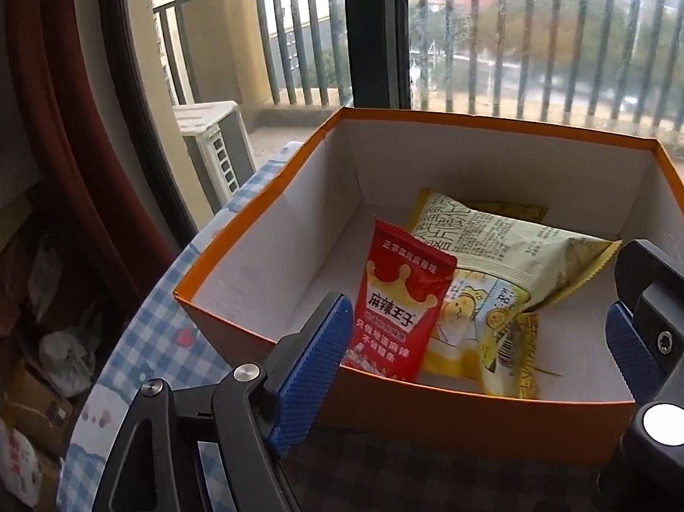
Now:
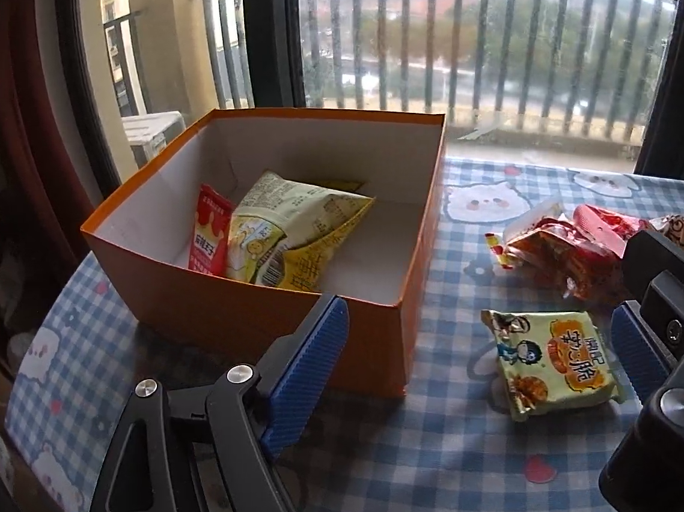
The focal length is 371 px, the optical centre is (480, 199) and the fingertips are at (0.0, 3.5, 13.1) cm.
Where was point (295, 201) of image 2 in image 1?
[529, 248]
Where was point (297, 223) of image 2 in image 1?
[542, 281]
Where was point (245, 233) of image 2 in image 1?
[470, 297]
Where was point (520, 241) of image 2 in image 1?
out of view
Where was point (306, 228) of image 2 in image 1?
[549, 285]
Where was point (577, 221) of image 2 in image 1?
out of view
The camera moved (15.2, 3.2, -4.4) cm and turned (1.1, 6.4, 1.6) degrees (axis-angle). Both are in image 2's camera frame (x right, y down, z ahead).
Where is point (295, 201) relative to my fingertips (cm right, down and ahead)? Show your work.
In image 1: (529, 248)
Lens distortion: too large to triangulate
Depth ~ 26.9 cm
Right of the camera ~ -14.7 cm
Down from the camera ~ 0.1 cm
Offset = (right, down, depth) - fingertips = (-14.7, 0.1, 26.9) - (0.0, 3.5, 13.1) = (-14.7, -3.4, 13.8) cm
Between the fingers? no
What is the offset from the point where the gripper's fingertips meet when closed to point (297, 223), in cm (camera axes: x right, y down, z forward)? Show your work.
In image 1: (542, 281)
Lens distortion: too large to triangulate
Depth ~ 25.7 cm
Right of the camera ~ -13.9 cm
Down from the camera ~ 1.8 cm
Offset = (right, down, depth) - fingertips = (-13.9, 1.8, 25.7) - (0.0, 3.5, 13.1) = (-13.9, -1.7, 12.6) cm
Between the fingers? no
